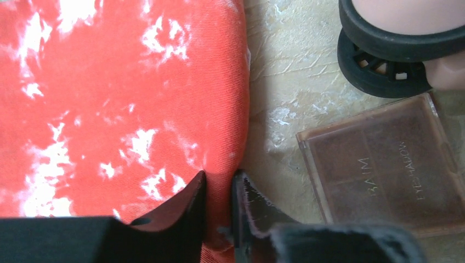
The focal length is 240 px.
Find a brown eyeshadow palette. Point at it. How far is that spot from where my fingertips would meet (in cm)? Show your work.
Where the fingertips would meet: pixel (223, 171), depth ≈ 14.8 cm
Brown eyeshadow palette: pixel (381, 165), depth ≈ 12.6 cm
Ahead = object depth - fingertip depth = 12.6 - 14.8 = -2.2 cm
Right of the fingertips ≈ 8.6 cm
Down from the fingertips ≈ -0.6 cm
Distance = √(ahead² + right² + down²) = √((-2.2)² + 8.6² + (-0.6)²) = 8.9 cm
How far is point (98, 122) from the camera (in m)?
0.172
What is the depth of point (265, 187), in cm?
15.7
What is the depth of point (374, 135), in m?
0.128
